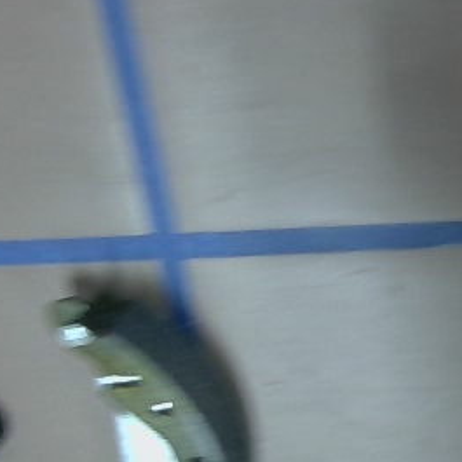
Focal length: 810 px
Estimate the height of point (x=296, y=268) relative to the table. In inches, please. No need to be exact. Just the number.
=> 0
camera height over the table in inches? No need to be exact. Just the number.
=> 10
